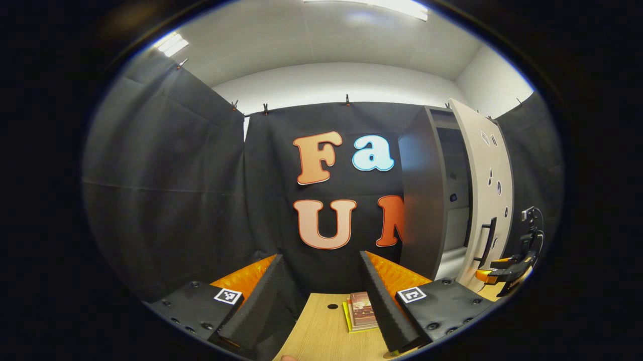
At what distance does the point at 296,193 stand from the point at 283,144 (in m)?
0.340

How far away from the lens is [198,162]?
20.68 inches

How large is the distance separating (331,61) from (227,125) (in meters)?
1.525

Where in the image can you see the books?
[361,311]

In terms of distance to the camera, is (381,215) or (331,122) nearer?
(381,215)

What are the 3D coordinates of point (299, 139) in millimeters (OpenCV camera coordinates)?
(-126, -287, 906)

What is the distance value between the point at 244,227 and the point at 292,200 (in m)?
0.329

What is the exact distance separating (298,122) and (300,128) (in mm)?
57

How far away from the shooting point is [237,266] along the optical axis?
2.050 feet

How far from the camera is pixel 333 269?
0.771 m

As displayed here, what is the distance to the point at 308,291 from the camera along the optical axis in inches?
31.12

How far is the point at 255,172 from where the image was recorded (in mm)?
885

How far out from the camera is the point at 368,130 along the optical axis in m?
0.854

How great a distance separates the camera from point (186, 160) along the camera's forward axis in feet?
1.484

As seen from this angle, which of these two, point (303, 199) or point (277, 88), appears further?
point (277, 88)

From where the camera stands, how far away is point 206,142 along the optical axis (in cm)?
57.2

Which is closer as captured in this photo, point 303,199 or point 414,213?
point 414,213

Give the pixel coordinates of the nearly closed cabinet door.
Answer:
(486, 190)

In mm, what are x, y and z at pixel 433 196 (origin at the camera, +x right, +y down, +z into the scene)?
(329, 47, 386)
